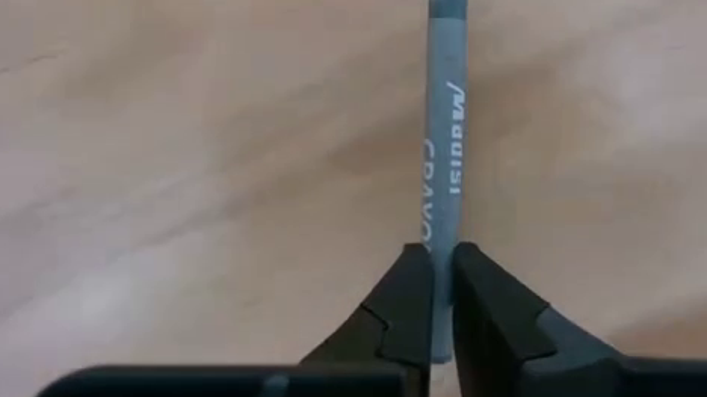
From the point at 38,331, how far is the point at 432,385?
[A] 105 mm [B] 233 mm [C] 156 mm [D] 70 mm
[A] 105 mm
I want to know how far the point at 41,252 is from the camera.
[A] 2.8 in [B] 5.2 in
[B] 5.2 in
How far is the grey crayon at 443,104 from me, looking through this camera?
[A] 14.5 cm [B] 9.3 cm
[B] 9.3 cm
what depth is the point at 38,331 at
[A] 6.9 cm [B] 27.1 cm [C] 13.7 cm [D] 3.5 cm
[C] 13.7 cm
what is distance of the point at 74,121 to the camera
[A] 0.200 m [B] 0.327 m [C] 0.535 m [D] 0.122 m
[D] 0.122 m
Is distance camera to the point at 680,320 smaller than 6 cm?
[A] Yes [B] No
[B] No
